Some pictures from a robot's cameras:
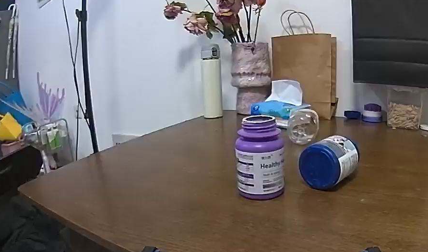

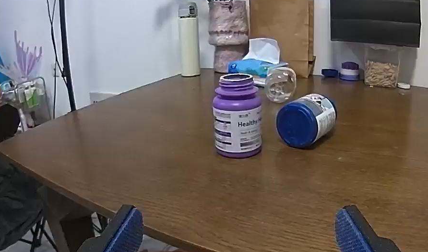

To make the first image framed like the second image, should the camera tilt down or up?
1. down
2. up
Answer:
1.
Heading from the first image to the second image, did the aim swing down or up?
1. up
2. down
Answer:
2.
